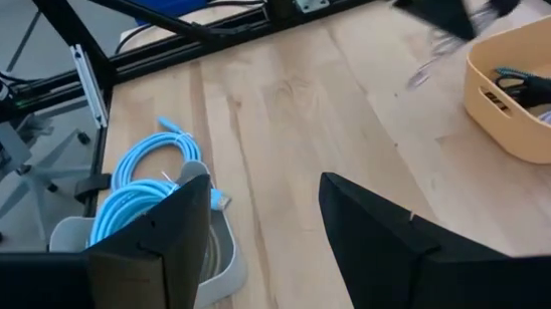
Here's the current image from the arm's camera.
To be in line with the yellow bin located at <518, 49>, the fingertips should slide 0.33 metres to the right.
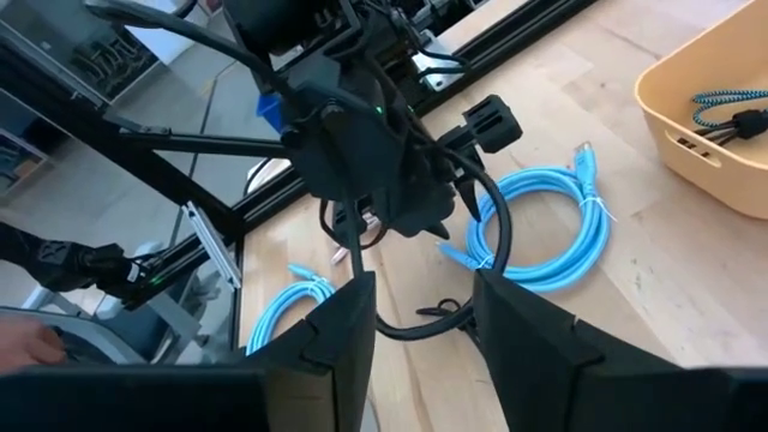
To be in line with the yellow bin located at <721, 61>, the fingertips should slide 0.27 metres to the right.
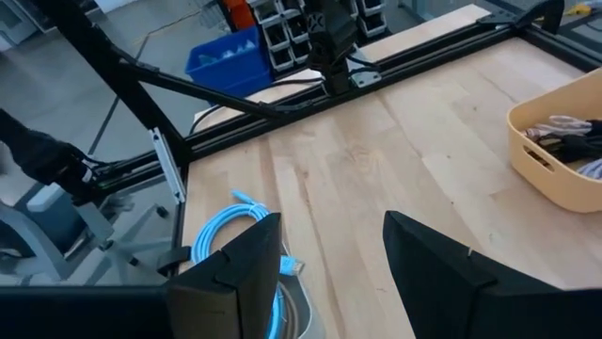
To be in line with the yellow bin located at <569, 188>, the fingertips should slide 0.28 metres to the right.
